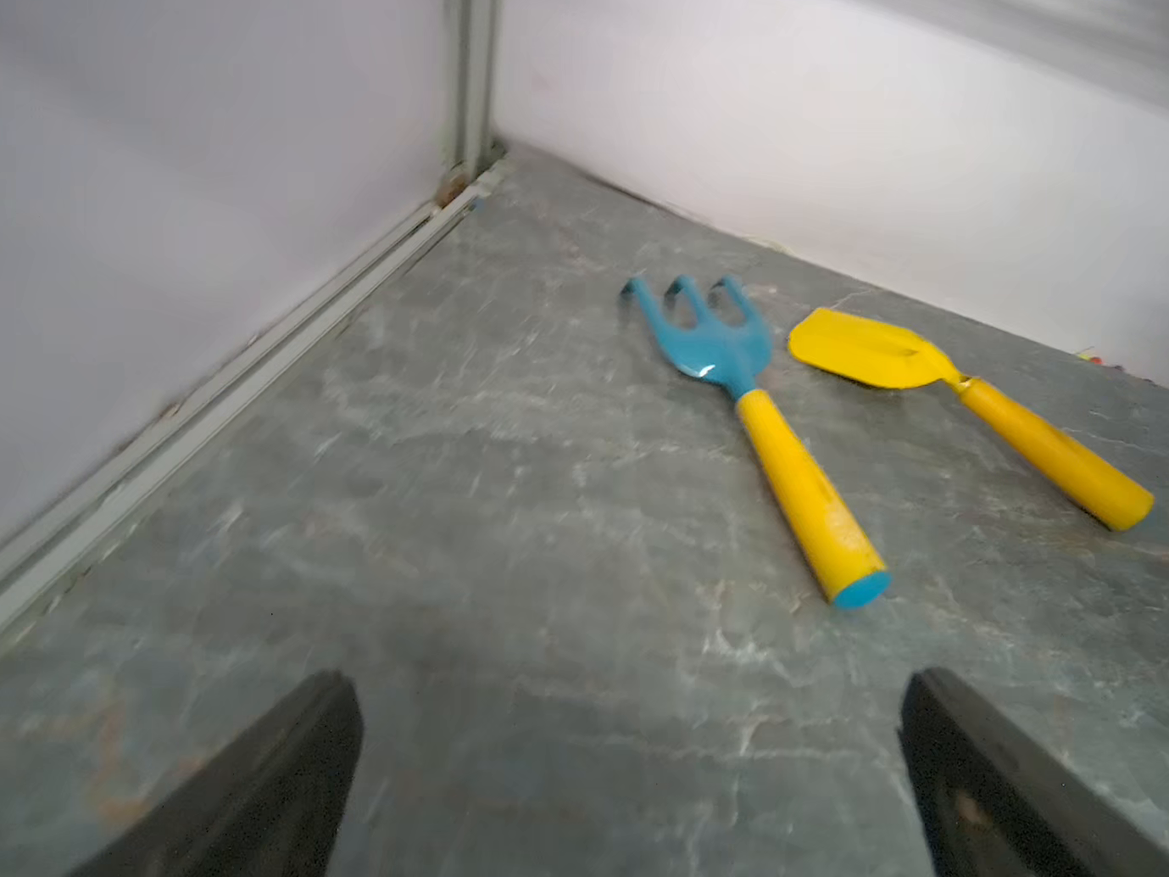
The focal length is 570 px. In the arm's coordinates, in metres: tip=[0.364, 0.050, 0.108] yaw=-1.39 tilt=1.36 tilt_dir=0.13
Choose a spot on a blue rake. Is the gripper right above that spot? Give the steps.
Blue rake: at (759, 421)
Where the gripper would land: (536, 863)
Error right in the picture ≈ 0.089 m
Error up in the picture ≈ 0.163 m
Picture right, in the arm's axes = (cos(yaw), sin(yaw)) = (cos(-1.39), sin(-1.39)) = (0.180, -0.984)
Picture up, in the arm's axes = (-sin(yaw), cos(yaw)) = (0.984, 0.180)
Move = error right × picture right + error up × picture up = 0.089 × (0.180, -0.984) + 0.163 × (0.984, 0.180) = (0.176, -0.058) m
Goal = tip + move = (0.364, 0.050) + (0.176, -0.058) = (0.540, -0.008) m
Length of the move = √(0.176² + (-0.058)²) = 0.185 m
Lined up (within 0.02 m)? 0.185 ≥ 0.02, so no
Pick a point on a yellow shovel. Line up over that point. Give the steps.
Yellow shovel: at (1054, 455)
Where the gripper would land: (536, 863)
Error right in the picture ≈ 0.257 m
Error up in the picture ≈ 0.171 m
Picture right, in the arm's axes = (cos(yaw), sin(yaw)) = (cos(-1.39), sin(-1.39)) = (0.180, -0.984)
Picture up, in the arm's axes = (-sin(yaw), cos(yaw)) = (0.984, 0.180)
Move = error right × picture right + error up × picture up = 0.257 × (0.180, -0.984) + 0.171 × (0.984, 0.180) = (0.215, -0.222) m
Goal = tip + move = (0.364, 0.050) + (0.215, -0.222) = (0.579, -0.172) m
Length of the move = √(0.215² + (-0.222)²) = 0.309 m
Lined up already (within 0.02 m)? 0.309 ≥ 0.02, so no
